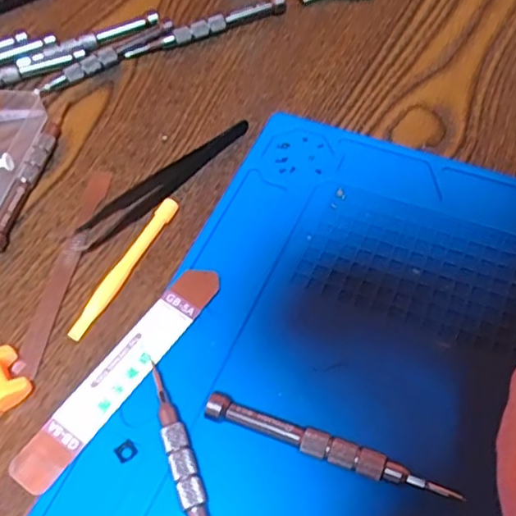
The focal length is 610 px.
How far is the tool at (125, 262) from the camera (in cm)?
29.4
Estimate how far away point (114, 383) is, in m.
0.261
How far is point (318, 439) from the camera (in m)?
0.235
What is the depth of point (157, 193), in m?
0.318
